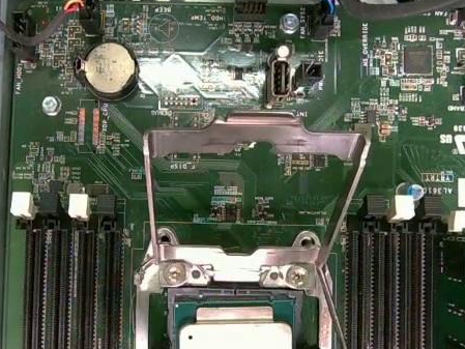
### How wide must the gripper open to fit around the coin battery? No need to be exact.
Around 2 centimetres across.

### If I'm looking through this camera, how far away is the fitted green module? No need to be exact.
I'd say 14 centimetres.

